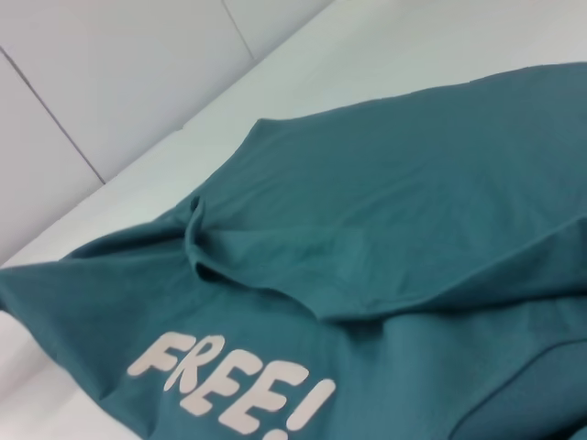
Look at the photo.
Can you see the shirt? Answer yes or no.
Yes.
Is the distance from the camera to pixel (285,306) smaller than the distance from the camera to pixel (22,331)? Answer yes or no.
Yes.
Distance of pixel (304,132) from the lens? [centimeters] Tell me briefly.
About 64 centimetres from the camera.
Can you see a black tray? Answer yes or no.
No.
